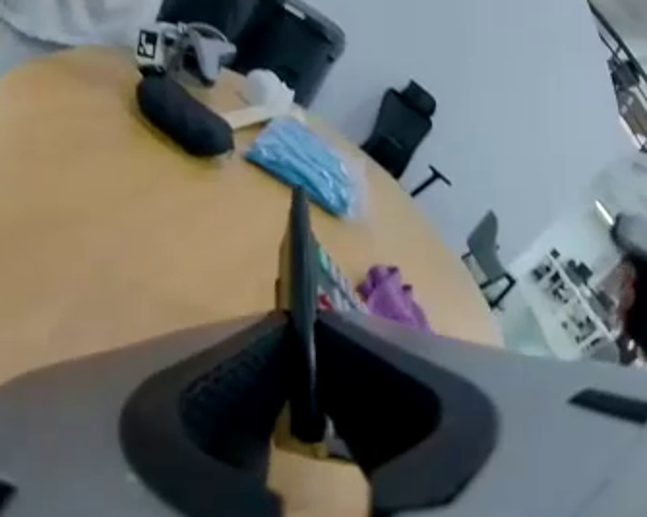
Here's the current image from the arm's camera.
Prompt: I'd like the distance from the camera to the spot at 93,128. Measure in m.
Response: 0.257 metres

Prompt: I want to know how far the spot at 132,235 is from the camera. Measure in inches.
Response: 9.2 inches

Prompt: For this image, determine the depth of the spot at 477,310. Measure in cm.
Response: 63.4 centimetres

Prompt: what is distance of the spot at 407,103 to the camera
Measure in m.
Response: 1.869 metres

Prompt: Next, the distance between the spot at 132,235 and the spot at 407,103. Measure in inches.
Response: 83.2 inches

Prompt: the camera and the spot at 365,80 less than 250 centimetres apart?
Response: Yes

